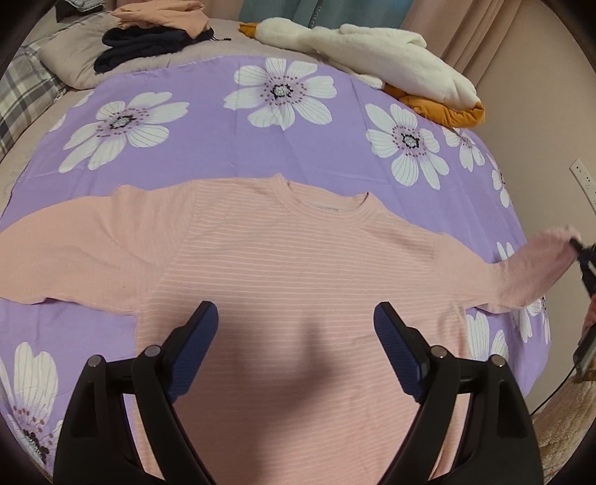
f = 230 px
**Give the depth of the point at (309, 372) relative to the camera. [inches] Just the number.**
6.8

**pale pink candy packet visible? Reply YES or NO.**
NO

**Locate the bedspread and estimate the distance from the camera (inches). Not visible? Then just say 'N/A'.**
(209, 157), 11.1 inches

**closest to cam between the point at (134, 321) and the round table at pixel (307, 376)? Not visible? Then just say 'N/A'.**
N/A

